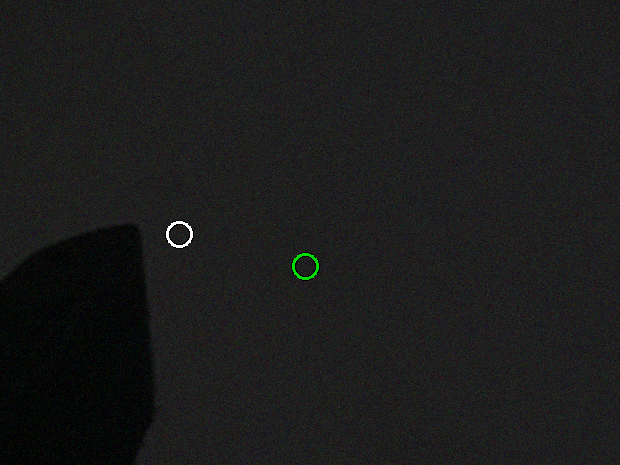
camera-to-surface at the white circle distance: 23.6 centimetres
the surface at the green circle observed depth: 24.0 centimetres
